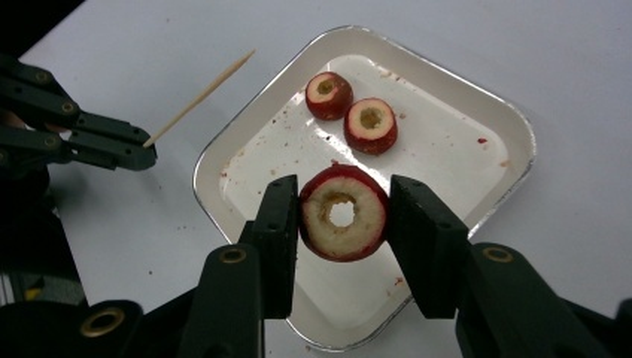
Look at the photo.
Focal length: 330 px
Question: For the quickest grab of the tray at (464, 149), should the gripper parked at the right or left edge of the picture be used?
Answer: right

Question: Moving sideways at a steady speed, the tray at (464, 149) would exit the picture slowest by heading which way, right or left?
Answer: left

